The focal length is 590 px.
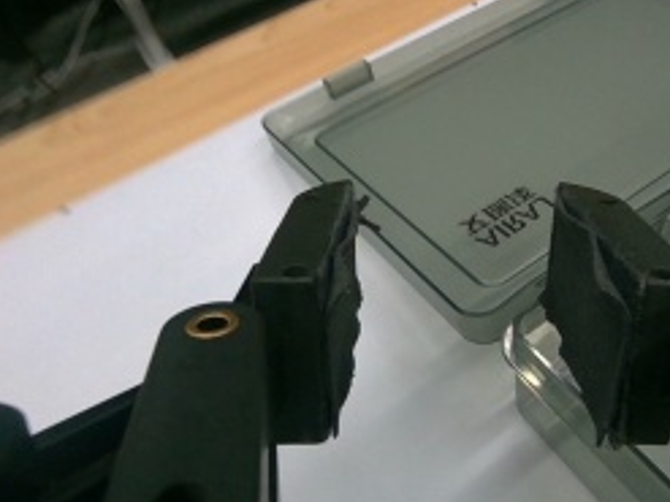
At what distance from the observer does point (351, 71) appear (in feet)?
0.79

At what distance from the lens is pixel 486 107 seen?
0.22 metres

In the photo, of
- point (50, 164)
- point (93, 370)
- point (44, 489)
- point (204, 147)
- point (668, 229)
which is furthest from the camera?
point (50, 164)

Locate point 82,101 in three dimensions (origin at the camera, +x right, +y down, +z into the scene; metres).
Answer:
(-0.616, -0.370, 1.556)

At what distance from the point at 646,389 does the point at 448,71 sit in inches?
7.69

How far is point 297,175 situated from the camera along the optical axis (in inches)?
8.95

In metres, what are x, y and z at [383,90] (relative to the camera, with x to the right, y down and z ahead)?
(0.021, -0.065, 0.241)

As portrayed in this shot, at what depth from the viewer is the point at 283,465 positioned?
0.514 ft

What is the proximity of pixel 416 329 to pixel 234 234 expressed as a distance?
77mm

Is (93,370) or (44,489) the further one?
(93,370)

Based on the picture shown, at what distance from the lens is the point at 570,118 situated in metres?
0.21

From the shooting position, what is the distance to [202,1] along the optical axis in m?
1.77

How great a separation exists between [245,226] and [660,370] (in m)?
0.16

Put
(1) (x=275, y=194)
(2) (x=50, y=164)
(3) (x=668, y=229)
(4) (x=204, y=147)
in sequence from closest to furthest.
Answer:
(3) (x=668, y=229)
(1) (x=275, y=194)
(4) (x=204, y=147)
(2) (x=50, y=164)

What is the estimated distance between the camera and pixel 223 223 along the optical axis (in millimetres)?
219

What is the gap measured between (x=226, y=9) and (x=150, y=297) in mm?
1678

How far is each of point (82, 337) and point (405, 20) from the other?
0.745ft

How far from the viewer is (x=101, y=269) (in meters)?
0.22

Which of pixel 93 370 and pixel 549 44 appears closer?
pixel 93 370

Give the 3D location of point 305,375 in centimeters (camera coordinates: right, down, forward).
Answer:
(-0.4, 1.7, 8.3)

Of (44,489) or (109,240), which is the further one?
(109,240)

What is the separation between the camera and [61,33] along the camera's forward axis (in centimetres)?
179.5

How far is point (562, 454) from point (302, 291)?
0.10 meters
